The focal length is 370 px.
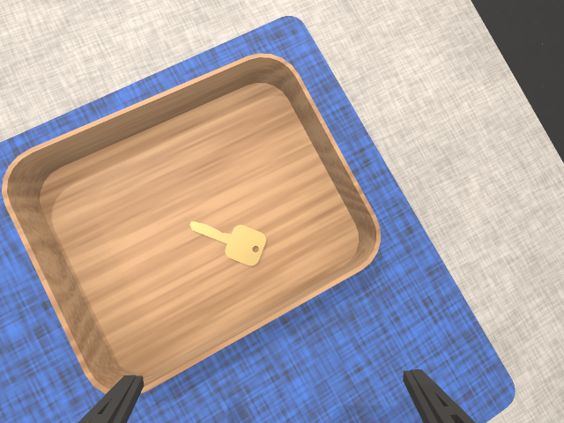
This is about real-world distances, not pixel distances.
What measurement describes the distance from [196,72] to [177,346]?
0.572 ft

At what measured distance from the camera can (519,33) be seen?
115.9 centimetres

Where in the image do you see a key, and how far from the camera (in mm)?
[236, 241], 225 mm

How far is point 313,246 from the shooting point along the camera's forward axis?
234 millimetres

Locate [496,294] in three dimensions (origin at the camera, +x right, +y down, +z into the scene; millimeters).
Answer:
(145, 56, 247)

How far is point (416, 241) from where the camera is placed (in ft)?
0.81

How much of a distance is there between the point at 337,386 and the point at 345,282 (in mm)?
64

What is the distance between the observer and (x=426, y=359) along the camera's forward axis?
23.6 centimetres

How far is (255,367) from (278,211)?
0.316ft

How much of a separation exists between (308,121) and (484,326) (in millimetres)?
178

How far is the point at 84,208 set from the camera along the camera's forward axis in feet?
0.72

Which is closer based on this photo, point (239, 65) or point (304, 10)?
point (239, 65)

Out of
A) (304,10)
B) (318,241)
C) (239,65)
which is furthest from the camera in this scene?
(304,10)

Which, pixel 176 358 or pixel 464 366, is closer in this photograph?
pixel 176 358

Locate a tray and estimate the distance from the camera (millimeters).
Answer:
(167, 176), 229 millimeters

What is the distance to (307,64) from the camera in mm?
253

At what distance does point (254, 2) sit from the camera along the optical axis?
255 mm

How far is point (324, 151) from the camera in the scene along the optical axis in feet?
0.75

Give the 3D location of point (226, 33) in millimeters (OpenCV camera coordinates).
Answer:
(-38, -122, 249)
